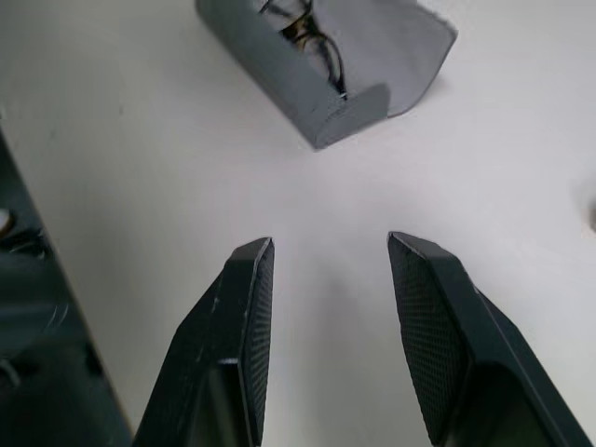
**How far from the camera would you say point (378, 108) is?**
approximately 22.2cm

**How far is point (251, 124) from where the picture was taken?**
approximately 21.4cm

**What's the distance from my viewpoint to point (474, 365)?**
approximately 5.6cm

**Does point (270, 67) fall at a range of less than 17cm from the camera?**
no

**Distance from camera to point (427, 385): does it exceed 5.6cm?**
yes

